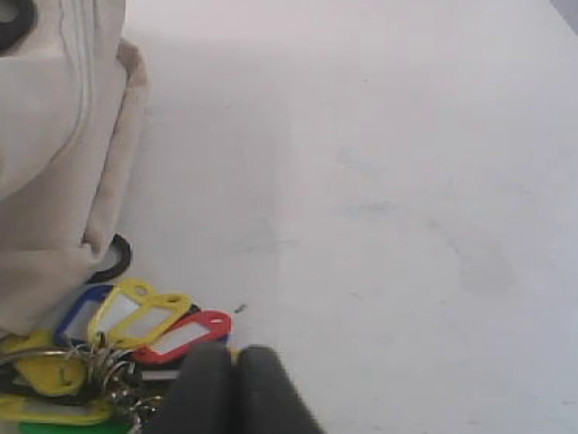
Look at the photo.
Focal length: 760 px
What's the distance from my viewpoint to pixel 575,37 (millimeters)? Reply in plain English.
Its depth is about 624 millimeters.

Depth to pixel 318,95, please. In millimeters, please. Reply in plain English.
Estimated at 527 millimeters.

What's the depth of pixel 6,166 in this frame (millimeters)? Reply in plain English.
I'd say 252 millimeters.

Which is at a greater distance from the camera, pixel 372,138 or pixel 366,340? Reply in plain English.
Pixel 372,138 is further.

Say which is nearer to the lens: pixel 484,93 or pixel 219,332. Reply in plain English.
The closer one is pixel 219,332.

